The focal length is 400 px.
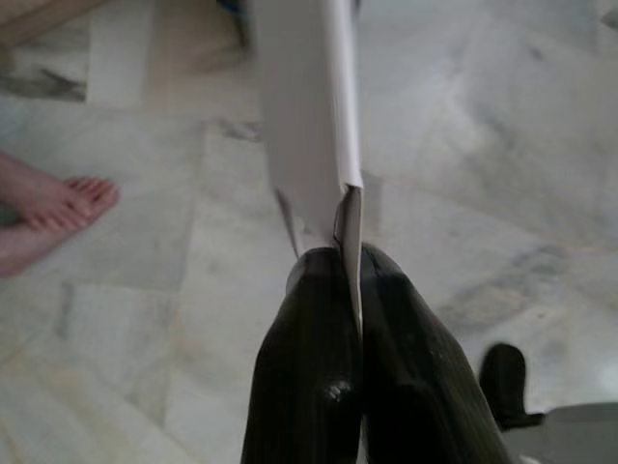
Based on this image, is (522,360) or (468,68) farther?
(468,68)

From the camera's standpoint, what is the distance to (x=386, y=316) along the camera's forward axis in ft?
0.211

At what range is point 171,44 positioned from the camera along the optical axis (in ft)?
2.625

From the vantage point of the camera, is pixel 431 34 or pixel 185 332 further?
pixel 431 34

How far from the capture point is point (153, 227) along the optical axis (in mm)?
669

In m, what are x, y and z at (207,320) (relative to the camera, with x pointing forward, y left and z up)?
(0.647, 0.174, -0.146)

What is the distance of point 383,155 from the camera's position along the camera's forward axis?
69.2cm

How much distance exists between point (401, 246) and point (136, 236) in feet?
1.468

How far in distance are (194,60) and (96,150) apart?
0.850 feet

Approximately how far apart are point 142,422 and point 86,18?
802 millimetres

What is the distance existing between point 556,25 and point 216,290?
0.863m

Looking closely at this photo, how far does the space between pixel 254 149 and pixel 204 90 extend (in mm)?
171

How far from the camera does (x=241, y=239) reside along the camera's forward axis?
665mm

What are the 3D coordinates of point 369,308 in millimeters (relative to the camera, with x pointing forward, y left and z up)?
(67, -10, -13)

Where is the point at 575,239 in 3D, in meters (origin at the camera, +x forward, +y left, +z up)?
(0.681, -0.457, -0.014)

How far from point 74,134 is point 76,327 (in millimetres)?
362

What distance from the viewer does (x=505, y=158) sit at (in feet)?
2.340

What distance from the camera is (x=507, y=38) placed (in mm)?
799

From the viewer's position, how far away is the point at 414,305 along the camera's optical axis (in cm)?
6.6

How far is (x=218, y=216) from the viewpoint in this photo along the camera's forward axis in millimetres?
672

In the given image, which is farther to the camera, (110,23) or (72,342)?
(110,23)
